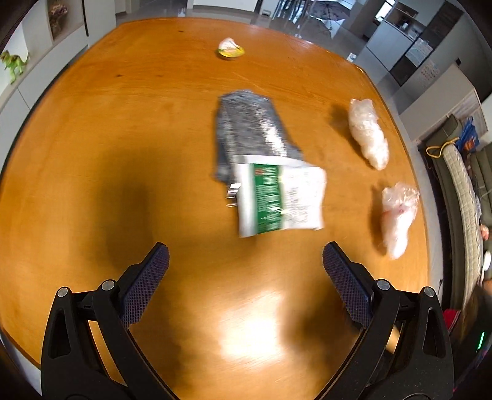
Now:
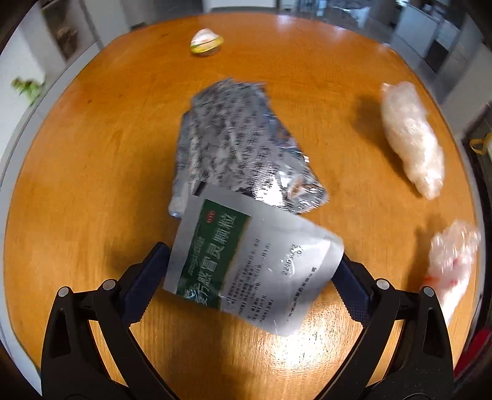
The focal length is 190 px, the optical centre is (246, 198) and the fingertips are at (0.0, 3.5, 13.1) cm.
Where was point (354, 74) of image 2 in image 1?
[331, 89]
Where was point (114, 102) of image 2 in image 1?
[152, 80]
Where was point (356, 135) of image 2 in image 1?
[332, 129]
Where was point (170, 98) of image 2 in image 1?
[210, 87]
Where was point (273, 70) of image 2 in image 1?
[278, 79]
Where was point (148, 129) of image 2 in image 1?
[199, 107]
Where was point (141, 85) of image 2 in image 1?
[177, 71]
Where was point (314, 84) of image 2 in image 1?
[305, 94]
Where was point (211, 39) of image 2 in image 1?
[233, 48]
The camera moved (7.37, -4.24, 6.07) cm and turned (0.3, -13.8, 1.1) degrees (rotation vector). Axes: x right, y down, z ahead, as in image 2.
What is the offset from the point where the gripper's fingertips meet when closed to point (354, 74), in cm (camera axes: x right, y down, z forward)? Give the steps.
Same point in image 1: (331, 89)
Lens distortion: too large to triangulate
Estimated depth: about 17.0 cm
Right of the camera: about 13.4 cm
Down from the camera: about -15.4 cm
From the fingertips = (right, down, depth) - fingertips = (13.4, -15.4, 17.0) - (0.0, 3.5, 13.1) = (13.4, -18.9, 3.9) cm
Between the fingers? no
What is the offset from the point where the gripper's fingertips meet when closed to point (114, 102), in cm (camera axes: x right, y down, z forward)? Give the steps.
Same point in image 1: (152, 80)
Lens distortion: too large to triangulate
Estimated depth: about 15.3 cm
Right of the camera: about -14.8 cm
Down from the camera: about -10.6 cm
From the fingertips = (right, down, depth) - fingertips = (-14.8, -10.6, 15.3) - (0.0, 3.5, 13.1) = (-14.8, -14.1, 2.2) cm
Between the fingers? no
